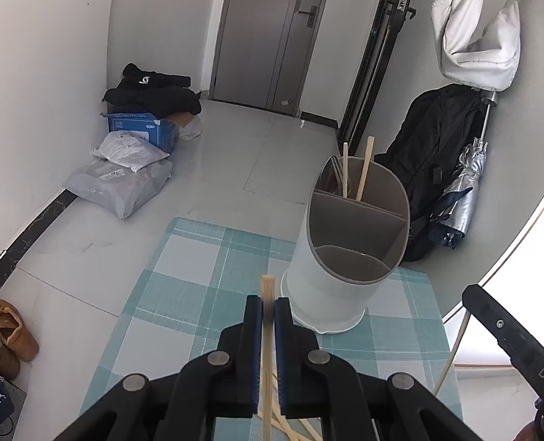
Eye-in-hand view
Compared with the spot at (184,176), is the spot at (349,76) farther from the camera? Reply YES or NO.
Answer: YES
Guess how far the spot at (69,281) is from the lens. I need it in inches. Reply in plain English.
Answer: Maybe 26.9 inches.
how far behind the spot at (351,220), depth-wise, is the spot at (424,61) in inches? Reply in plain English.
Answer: 17.2 inches more distance.
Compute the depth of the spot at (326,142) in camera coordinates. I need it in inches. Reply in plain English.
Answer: 81.3 inches or so.
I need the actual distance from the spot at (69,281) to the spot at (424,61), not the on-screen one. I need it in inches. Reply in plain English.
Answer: 55.5 inches or so.
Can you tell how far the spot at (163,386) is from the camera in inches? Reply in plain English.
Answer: It's roughly 2.4 inches from the lens.
